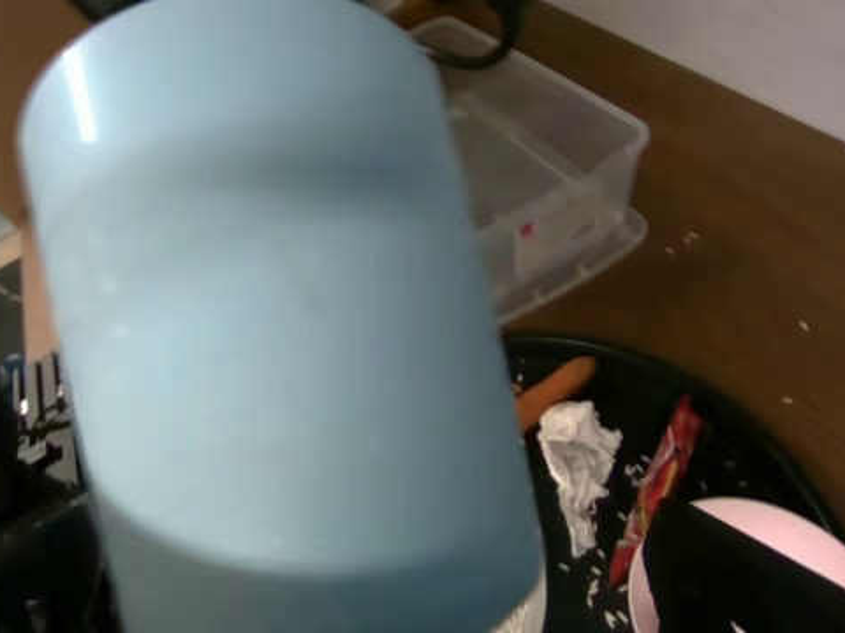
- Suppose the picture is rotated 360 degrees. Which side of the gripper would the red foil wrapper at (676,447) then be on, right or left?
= right
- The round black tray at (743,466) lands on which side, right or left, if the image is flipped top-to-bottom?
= right
